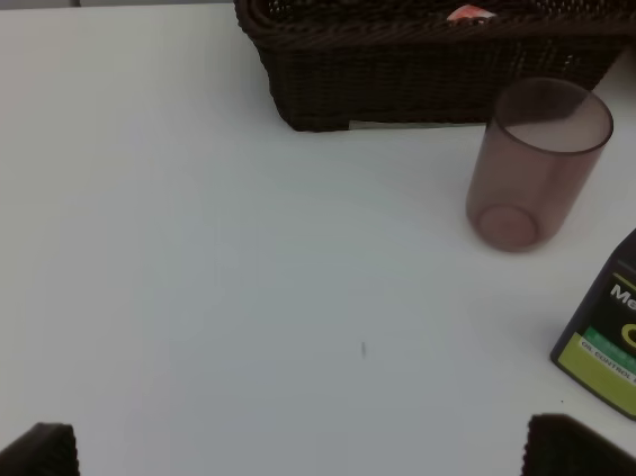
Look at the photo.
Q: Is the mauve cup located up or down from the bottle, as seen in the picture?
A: up
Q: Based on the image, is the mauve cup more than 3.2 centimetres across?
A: yes
